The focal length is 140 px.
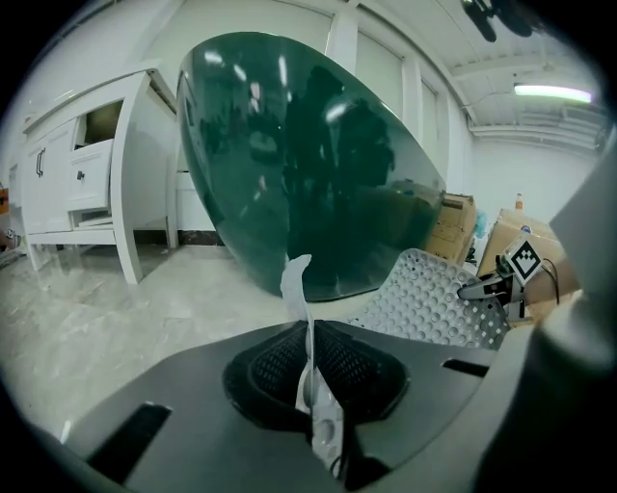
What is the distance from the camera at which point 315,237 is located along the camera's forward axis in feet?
1.077

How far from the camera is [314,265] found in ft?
1.225

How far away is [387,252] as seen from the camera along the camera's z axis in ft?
1.482

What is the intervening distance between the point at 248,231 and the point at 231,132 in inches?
8.18

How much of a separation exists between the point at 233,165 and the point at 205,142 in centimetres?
8.1

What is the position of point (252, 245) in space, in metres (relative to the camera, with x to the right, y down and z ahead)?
(-0.138, -0.006, 0.346)

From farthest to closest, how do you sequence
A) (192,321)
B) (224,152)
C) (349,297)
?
(349,297) → (192,321) → (224,152)

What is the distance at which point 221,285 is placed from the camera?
0.467m

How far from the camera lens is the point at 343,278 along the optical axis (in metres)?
0.440

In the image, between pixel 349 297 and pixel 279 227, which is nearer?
pixel 279 227

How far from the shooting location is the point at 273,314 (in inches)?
15.22

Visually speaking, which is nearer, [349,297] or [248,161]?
[248,161]

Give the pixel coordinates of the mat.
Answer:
[434,305]

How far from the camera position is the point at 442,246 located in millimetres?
699

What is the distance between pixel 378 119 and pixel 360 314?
408 millimetres

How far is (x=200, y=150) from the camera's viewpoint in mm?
228

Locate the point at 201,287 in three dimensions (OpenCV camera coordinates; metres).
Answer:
(-0.373, 0.139, 0.431)

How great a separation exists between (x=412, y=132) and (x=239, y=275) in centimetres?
196.3
